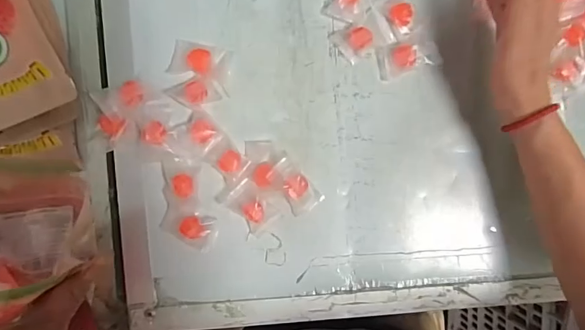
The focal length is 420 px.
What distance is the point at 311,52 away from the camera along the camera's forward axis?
1.311 feet

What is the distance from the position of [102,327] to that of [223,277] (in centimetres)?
11.8

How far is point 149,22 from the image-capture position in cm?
40.2

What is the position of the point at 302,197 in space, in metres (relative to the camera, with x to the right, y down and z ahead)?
(0.010, 0.030, 0.385)

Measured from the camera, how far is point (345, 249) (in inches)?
15.50

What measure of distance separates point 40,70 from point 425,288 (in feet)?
1.287

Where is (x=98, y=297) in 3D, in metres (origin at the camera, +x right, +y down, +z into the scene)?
(-0.179, 0.123, 0.393)

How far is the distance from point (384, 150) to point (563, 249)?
0.574ft

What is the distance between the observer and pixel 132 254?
1.304 feet

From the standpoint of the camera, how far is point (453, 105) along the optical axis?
0.402 m

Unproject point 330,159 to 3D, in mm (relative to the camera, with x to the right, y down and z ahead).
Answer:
(37, -5, 398)

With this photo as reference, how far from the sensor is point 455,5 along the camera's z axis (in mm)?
401

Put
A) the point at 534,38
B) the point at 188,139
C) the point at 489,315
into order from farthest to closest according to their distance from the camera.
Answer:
the point at 489,315
the point at 188,139
the point at 534,38

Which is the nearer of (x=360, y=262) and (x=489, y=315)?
(x=360, y=262)

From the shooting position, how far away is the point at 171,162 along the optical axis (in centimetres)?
39.3

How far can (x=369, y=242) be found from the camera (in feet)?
1.294

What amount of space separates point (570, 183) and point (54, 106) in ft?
1.401

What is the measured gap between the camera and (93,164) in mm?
399

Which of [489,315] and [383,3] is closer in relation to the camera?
[383,3]

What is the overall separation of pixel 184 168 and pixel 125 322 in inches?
6.13

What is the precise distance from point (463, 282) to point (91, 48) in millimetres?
414

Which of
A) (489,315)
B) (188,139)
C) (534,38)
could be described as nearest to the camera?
(534,38)

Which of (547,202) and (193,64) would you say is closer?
(547,202)
